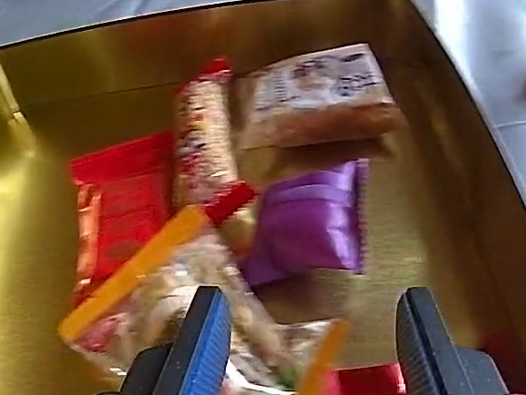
Scanning the image like a line of Arabic text, which would you come to first, the purple pack located at (312, 228) or the red pack located at (126, 210)?
the purple pack

For a loop over y counting down from height-1 in top-left-origin pixel coordinates, which is reached first, the purple pack located at (312, 228) or the beige pack located at (316, 101)?
the purple pack

Which side of the red pack located at (126, 210), left or right as the camera sees it, would you poke so that it slides farther from the purple pack located at (312, 228)?
right

